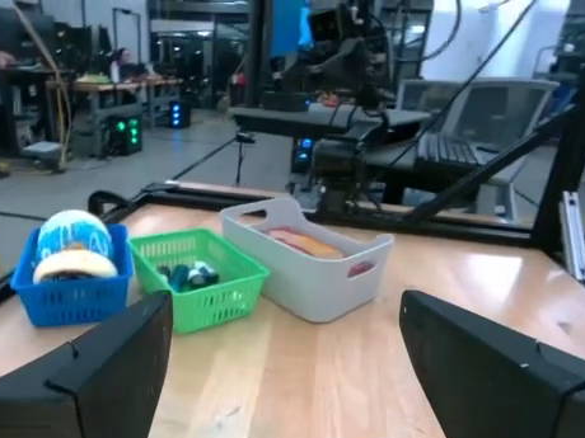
The three-part move needed to put the fingertips on the green basket at (211,305) is 4.8 centimetres left, 15.8 centimetres down and 27.4 centimetres forward.
The horizontal offset in the image from the tool tip to the blue basket at (79,300) is 18.0 centimetres left.
The fingertips would draw level with the blue basket at (79,300) after a forward move of 26.8 centimetres.
